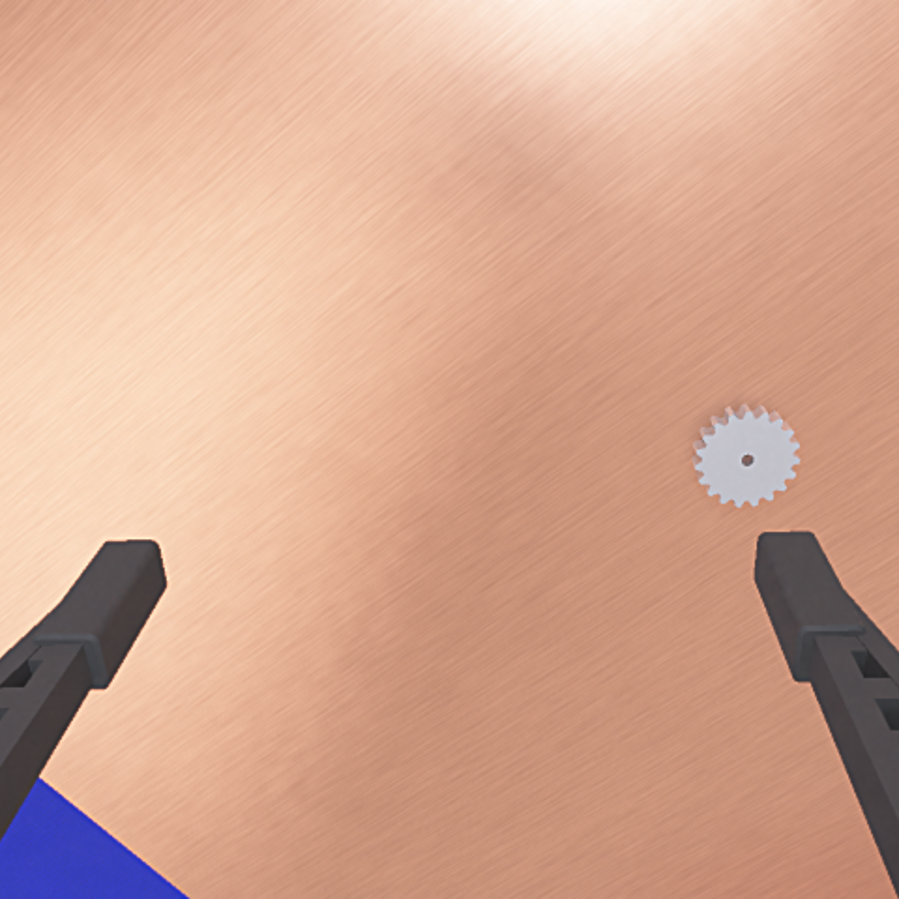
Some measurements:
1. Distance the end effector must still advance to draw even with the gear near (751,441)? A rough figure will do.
About 26 cm.
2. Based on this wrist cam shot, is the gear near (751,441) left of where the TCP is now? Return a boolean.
False
